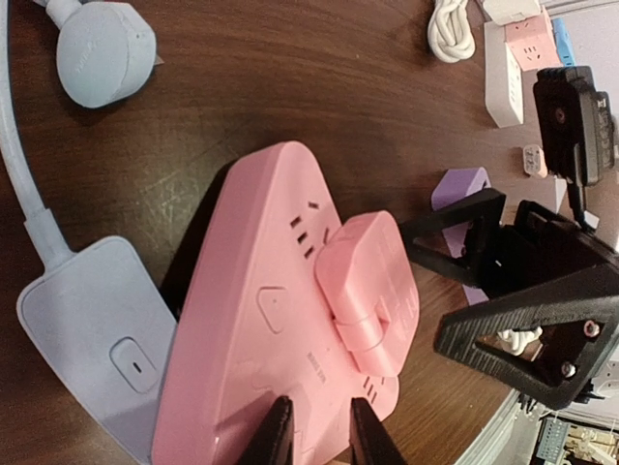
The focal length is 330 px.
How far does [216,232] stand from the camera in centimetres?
10.7

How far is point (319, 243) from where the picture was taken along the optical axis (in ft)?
0.412

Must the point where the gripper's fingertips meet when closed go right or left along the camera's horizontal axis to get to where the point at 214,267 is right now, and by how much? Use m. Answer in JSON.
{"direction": "left", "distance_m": 0.034}

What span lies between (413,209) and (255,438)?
188 mm

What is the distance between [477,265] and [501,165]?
0.716ft

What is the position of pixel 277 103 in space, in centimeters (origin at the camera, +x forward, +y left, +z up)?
(15.2, 2.0, 6.9)

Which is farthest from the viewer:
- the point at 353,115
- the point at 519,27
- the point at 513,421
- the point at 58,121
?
the point at 513,421

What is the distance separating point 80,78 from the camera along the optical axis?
0.082 metres

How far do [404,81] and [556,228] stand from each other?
0.150m

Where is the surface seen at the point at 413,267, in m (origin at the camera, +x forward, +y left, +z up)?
(0.224, -0.068, -0.018)

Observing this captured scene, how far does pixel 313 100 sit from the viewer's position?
0.166 m

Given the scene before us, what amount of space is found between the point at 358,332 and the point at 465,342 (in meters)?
0.040

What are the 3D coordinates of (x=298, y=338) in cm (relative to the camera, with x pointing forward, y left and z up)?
(10.6, 0.7, -3.2)

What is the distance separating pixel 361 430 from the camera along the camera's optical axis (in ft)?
0.238

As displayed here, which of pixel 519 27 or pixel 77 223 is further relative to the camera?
pixel 519 27

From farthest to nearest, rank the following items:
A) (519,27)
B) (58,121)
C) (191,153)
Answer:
(519,27) > (191,153) > (58,121)

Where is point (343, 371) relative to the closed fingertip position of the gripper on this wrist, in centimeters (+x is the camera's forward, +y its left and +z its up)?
(3.3, -1.0, 0.0)

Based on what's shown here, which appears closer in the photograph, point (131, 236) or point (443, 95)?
point (131, 236)

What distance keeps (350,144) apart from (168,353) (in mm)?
144

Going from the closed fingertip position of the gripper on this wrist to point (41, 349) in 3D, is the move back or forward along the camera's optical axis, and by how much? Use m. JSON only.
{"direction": "back", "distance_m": 0.024}

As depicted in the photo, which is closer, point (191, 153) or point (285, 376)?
point (285, 376)

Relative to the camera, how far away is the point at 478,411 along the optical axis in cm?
33.5

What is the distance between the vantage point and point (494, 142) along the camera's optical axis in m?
0.323

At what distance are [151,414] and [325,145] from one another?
0.149 m

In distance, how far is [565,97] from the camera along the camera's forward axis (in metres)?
0.105

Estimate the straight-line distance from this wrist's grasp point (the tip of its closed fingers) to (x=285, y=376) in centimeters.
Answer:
1.6

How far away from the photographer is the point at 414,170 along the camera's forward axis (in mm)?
223
